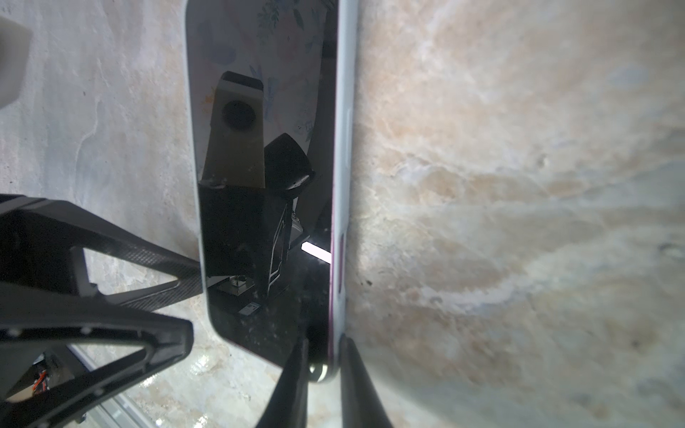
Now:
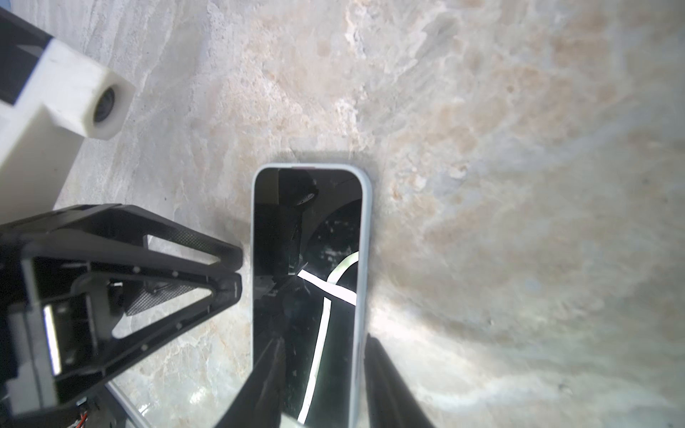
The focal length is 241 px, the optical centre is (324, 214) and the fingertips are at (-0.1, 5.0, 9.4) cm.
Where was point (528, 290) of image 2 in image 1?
[622, 87]
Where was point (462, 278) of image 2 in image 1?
[499, 96]
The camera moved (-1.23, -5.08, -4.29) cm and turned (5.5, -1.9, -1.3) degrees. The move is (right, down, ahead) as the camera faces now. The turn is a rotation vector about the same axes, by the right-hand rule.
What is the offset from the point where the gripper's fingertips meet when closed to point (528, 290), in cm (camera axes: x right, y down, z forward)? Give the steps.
Same point in image 1: (622, 87)
Lens distortion: small
Corrected for the turn = (622, 87) rotated by (-5.5, 1.9, 1.3) degrees = (632, 117)
Shift in y = 117 - 290 = -173 px
Pixels from centre = 117 - 214 = -97 px
Depth = (focal length · move down - pixels from centre · move ahead) / shift = (241 · (-5.08) - (-97) · (-4.29)) / (-173) = (-1224.28 - 416.13) / (-173) = -1640.41 / (-173) = 9.5 cm
Right of the camera ≈ 8.1 cm
Down from the camera ≈ 2.8 cm
From the fingertips = (right, down, depth) - fingertips = (8.1, 2.8, 9.5) - (-0.1, 5.0, 9.4) = (8.2, -2.2, 0.1) cm
Would closing now pinch that exact spot? no
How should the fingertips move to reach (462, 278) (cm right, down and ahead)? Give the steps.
Same point in image 1: (499, 96)
Lens distortion: small
Corrected for the turn = (499, 96) rotated by (-5.5, 1.9, 1.3) degrees = (506, 125)
Shift in y = 125 - 278 = -153 px
Pixels from centre = 125 - 214 = -89 px
Depth = (focal length · move down - pixels from centre · move ahead) / shift = (241 · (-5.08) - (-89) · (-4.29)) / (-153) = (-1224.28 - 381.81) / (-153) = -1606.09 / (-153) = 10.5 cm
Right of the camera ≈ 6.1 cm
Down from the camera ≈ 2.6 cm
From the fingertips = (right, down, depth) - fingertips = (6.1, 2.6, 10.5) - (-0.1, 5.0, 9.4) = (6.2, -2.4, 1.1) cm
Would closing now pinch that exact spot? no
